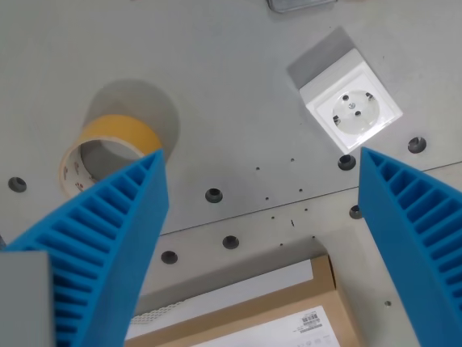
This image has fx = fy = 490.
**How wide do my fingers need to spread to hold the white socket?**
6.1 centimetres

